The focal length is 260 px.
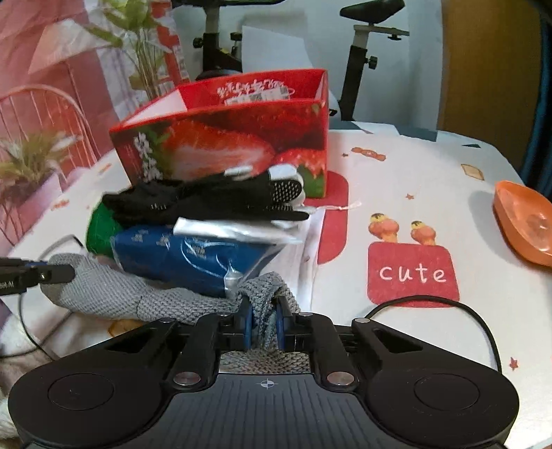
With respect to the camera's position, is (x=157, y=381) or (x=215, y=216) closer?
(x=157, y=381)

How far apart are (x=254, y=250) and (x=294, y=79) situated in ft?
1.196

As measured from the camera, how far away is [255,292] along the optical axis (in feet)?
0.418

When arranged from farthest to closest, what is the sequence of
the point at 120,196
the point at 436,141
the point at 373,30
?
1. the point at 373,30
2. the point at 436,141
3. the point at 120,196

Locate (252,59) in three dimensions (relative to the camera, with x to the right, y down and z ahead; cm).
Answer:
(-8.4, -66.6, 89.9)

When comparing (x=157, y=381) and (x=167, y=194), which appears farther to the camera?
(x=167, y=194)

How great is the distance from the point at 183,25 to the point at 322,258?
50.68 inches

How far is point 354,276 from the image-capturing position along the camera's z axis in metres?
0.241

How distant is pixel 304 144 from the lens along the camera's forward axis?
0.941 feet

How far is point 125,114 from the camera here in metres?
0.654

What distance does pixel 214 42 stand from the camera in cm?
86.9

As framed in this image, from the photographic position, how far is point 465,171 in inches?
13.84

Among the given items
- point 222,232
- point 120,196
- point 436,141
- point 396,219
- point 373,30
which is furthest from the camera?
point 373,30

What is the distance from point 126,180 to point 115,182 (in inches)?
1.34

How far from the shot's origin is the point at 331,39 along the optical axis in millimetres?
967

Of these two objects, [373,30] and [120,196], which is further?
[373,30]

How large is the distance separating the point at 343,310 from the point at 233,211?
128mm

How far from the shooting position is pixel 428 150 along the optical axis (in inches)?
16.16

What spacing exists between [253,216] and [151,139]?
20.7 cm

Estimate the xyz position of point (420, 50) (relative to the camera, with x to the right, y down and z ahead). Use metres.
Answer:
(0.558, -0.674, 0.723)

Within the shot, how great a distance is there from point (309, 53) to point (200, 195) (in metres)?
1.153

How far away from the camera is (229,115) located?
0.277 meters

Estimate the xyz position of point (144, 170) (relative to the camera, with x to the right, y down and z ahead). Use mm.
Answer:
(-199, -85, 357)
